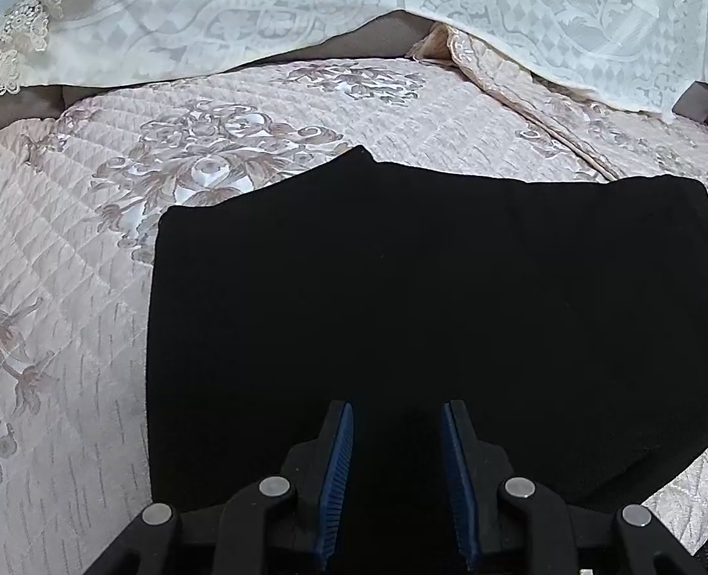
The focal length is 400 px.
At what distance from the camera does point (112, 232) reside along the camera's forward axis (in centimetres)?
21.0

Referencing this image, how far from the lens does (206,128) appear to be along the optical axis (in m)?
0.303

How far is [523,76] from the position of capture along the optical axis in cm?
45.9

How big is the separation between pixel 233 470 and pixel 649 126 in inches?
27.54

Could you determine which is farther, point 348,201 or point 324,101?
point 324,101

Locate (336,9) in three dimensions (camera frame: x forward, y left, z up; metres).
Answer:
(0.403, 0.031, 0.343)

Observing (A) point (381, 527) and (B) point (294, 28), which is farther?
(B) point (294, 28)

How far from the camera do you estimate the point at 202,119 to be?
0.315 m

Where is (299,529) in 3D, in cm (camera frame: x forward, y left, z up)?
(6.7, 1.2, -4.7)

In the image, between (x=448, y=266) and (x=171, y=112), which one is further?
(x=171, y=112)

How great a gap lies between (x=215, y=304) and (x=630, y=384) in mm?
185

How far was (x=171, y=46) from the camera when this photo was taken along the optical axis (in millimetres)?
375

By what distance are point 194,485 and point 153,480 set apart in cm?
1.7

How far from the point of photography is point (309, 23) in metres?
0.408

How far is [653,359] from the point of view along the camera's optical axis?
151 mm

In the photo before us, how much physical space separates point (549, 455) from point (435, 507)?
49 millimetres

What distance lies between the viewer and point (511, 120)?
354 millimetres

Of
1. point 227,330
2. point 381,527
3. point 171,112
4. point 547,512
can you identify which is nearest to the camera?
point 547,512

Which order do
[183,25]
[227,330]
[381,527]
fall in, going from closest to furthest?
[381,527] < [227,330] < [183,25]

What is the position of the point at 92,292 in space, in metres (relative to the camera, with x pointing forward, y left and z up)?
(0.177, 0.140, -0.001)

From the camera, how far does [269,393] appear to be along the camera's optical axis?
0.450 ft

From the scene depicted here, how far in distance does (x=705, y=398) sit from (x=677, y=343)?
0.035 metres

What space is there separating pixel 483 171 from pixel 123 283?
0.247 meters
